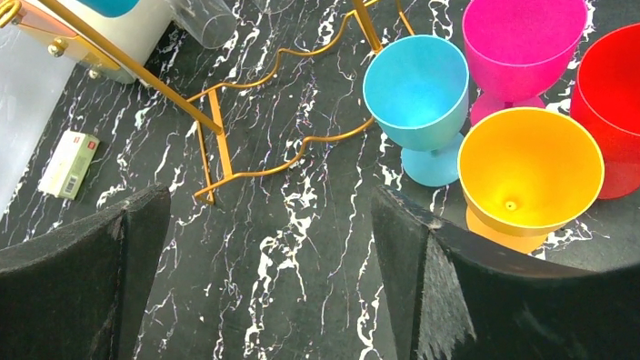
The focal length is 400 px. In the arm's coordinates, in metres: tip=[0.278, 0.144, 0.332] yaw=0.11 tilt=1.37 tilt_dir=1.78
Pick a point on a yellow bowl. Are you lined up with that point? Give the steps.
Yellow bowl: pixel (530, 164)
Going straight down, the gripper lands at: (411, 288)
Gap right in the picture ≈ 0.122 m
Gap up in the picture ≈ 0.077 m
Picture right, in the arm's axes = (cos(yaw), sin(yaw)) = (cos(0.11), sin(0.11)) = (0.994, 0.110)
Picture up, in the arm's axes = (-sin(yaw), cos(yaw)) = (-0.110, 0.994)
Move = gap right × picture right + gap up × picture up = 0.122 × (0.994, 0.110) + 0.077 × (-0.110, 0.994) = (0.113, 0.090) m
New position = tip + move = (0.278, 0.144) + (0.113, 0.090) = (0.391, 0.234) m
Length of the move = √(0.113² + 0.090²) = 0.144 m
Lined up (within 0.02 m)? 0.144 ≥ 0.02, so no
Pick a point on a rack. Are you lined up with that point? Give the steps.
Rack: pixel (3, 15)
Going straight down, the gripper lands at: (411, 288)
Gap right in the picture ≈ -0.213 m
Gap up in the picture ≈ 0.166 m
Picture right, in the arm's axes = (cos(yaw), sin(yaw)) = (cos(0.11), sin(0.11)) = (0.994, 0.110)
Picture up, in the arm's axes = (-sin(yaw), cos(yaw)) = (-0.110, 0.994)
Move = gap right × picture right + gap up × picture up = -0.213 × (0.994, 0.110) + 0.166 × (-0.110, 0.994) = (-0.230, 0.142) m
New position = tip + move = (0.278, 0.144) + (-0.230, 0.142) = (0.048, 0.286) m
Length of the move = √((-0.230)² + 0.142²) = 0.270 m
Lined up (within 0.02 m)? 0.270 ≥ 0.02, so no
